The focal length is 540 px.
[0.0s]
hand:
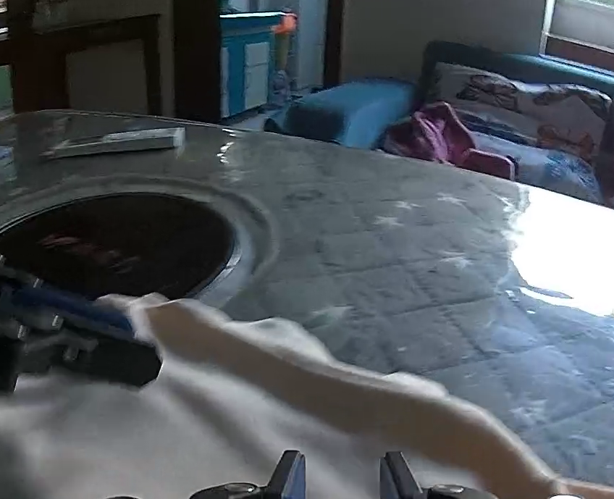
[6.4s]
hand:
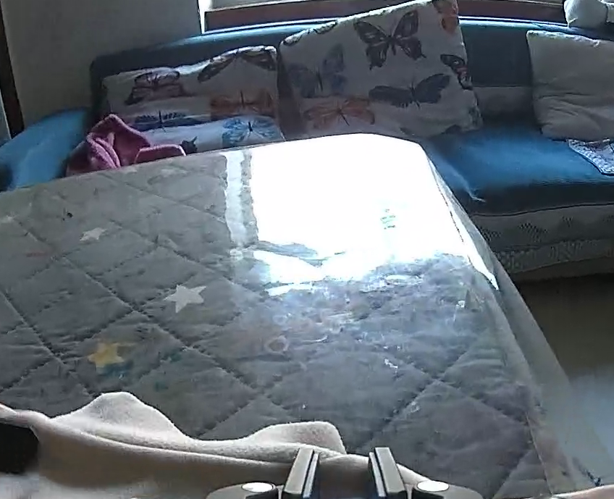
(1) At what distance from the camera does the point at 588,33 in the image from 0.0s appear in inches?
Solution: That's 82.9 inches.
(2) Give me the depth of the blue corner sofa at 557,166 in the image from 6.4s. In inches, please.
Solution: Roughly 54.9 inches.
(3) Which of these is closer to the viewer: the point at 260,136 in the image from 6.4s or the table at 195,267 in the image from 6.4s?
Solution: The nearer one is the table at 195,267 in the image from 6.4s.
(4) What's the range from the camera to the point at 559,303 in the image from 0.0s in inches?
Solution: 13.3 inches from the camera.
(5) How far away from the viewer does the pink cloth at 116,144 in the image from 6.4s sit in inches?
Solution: Close to 60.2 inches.
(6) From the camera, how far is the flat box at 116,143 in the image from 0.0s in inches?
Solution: That's 24.2 inches.
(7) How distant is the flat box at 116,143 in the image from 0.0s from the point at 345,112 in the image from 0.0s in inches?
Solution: Somewhere around 33.5 inches.
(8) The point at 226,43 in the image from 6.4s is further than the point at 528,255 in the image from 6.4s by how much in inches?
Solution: Looks like 16.4 inches.
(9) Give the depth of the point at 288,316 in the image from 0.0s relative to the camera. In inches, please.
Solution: Somewhere near 12.5 inches.
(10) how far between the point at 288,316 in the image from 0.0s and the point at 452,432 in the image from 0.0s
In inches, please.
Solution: Around 5.6 inches.
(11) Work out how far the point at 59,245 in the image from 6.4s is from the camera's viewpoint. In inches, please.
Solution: The depth is 15.5 inches.
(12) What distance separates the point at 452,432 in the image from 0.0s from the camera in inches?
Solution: The depth is 7.8 inches.
